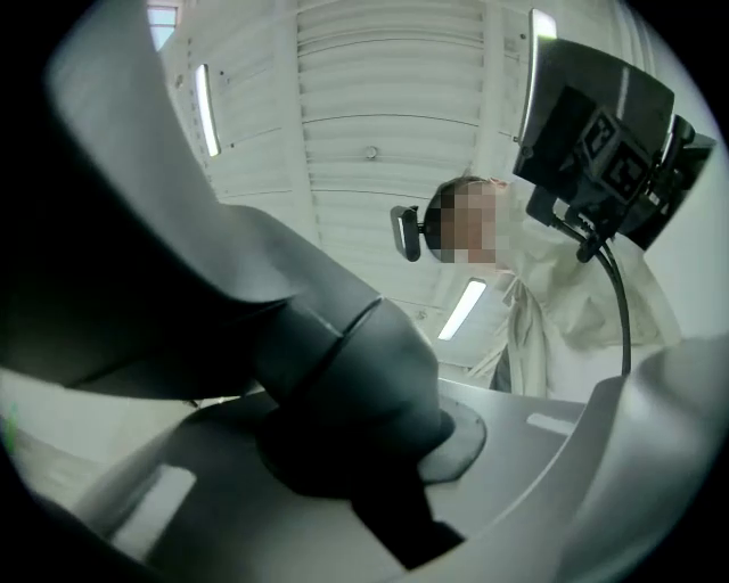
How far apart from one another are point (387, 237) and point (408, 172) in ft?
2.250

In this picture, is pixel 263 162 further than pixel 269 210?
No

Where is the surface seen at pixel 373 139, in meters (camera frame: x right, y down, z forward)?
(0.088, -1.252, 1.167)

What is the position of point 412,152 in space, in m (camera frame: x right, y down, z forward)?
(0.412, -1.123, 1.157)

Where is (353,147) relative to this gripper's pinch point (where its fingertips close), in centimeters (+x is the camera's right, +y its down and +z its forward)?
(-8.4, -129.5, 114.3)

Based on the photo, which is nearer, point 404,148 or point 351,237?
point 404,148

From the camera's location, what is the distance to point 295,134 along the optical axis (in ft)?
3.933

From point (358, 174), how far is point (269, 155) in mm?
1035

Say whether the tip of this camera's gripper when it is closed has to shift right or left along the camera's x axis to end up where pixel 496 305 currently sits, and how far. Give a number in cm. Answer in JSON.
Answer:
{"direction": "right", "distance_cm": 171.4}

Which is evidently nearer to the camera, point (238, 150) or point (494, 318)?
point (238, 150)

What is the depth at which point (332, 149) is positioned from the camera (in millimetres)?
1304

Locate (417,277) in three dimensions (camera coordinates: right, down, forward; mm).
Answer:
(668, -144, 2029)

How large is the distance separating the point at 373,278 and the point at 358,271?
0.216 meters

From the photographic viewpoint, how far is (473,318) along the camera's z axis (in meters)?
2.149

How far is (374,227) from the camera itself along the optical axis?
1.761 meters

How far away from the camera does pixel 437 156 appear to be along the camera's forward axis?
1.121 meters

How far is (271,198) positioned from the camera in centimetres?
181.0

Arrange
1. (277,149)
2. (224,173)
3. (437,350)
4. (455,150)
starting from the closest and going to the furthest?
1. (455,150)
2. (277,149)
3. (224,173)
4. (437,350)

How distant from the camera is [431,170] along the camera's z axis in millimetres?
1216

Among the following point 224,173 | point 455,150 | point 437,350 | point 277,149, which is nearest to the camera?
point 455,150

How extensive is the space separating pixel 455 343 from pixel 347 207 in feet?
8.679

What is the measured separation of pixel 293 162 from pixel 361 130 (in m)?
0.692

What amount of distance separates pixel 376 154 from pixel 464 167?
2.436ft

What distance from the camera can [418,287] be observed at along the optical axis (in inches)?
83.72

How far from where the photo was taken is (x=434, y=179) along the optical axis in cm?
125.8

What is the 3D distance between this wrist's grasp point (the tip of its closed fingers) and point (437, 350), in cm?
330.8

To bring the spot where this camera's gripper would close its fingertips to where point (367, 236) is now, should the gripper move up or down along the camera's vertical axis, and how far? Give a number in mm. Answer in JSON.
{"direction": "up", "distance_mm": 641}
